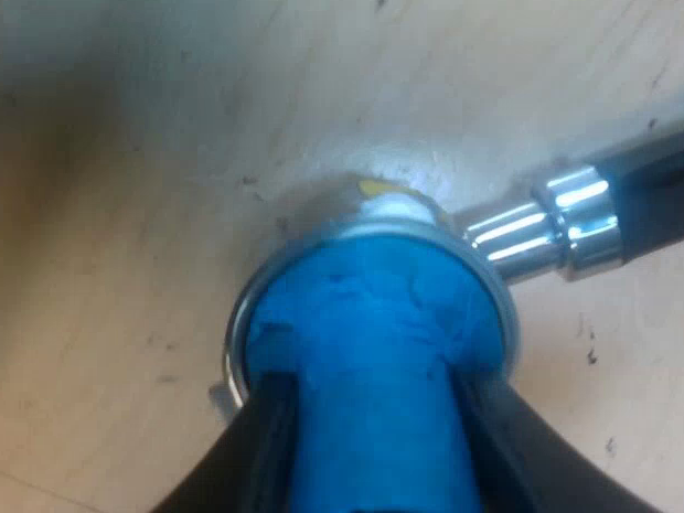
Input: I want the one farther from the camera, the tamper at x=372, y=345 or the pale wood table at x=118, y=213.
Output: pale wood table
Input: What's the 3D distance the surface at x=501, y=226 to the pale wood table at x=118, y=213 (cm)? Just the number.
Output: 9.3
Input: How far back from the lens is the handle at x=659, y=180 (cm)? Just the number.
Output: 15.7
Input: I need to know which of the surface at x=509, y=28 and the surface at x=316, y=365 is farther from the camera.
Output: surface at x=509, y=28
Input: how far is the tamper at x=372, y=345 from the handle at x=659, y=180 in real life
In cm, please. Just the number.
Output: 9.2
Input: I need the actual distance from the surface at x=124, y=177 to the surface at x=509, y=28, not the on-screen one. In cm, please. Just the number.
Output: 9.9
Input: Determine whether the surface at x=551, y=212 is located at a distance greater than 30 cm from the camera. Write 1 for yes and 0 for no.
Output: 0
